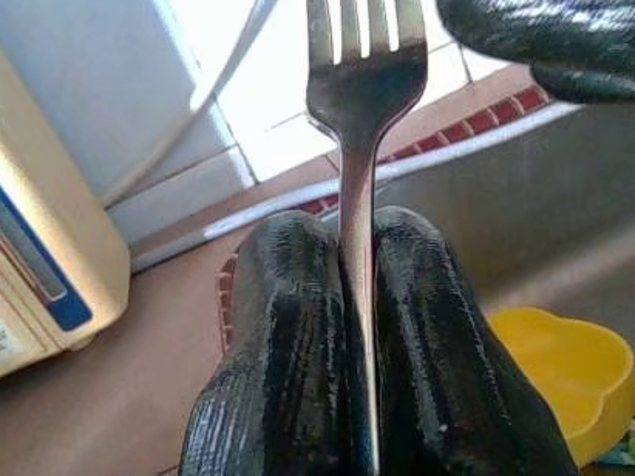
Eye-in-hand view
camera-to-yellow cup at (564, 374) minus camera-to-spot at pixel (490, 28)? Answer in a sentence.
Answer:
The yellow cup at (564, 374) sits 288 millimetres further back.
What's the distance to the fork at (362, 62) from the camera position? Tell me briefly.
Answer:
Approximately 113 millimetres.
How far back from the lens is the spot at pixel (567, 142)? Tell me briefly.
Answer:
Approximately 432 millimetres.
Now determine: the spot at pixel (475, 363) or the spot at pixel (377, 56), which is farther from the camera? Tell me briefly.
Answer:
Farther: the spot at pixel (377, 56)
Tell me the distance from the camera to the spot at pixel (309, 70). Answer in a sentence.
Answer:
The spot at pixel (309, 70) sits about 117 millimetres away.
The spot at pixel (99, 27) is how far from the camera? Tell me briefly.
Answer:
Maybe 430 millimetres.
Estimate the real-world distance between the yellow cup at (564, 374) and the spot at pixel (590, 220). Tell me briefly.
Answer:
Best guess: 141 millimetres.
